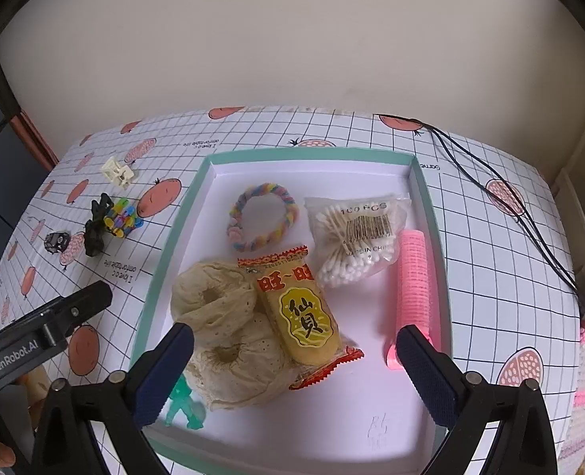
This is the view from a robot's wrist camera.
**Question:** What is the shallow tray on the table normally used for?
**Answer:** It is normally used for holding or carrying items together.

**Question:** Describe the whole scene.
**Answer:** A white tray with a teal rim sits on a table covered by a patterned cloth, holding a snack packet, a multicoloured ring, a crumpled beige plastic bag, a clear packet with a barcode, a pink cylindrical item and a small green object. A few small items, including a black clip, lie on the cloth to the left of the tray. Black gripper parts reach in from the bottom and left edges, and a dark cable runs along the right side.

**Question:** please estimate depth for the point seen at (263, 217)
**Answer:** 9.0 inches

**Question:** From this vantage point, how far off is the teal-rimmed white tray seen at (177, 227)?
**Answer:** 8.4 inches

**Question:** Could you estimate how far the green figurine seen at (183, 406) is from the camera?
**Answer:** 5.6 inches

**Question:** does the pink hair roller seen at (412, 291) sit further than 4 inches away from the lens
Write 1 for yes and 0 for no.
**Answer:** 1

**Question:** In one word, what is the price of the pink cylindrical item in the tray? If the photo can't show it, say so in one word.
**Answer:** Unknown

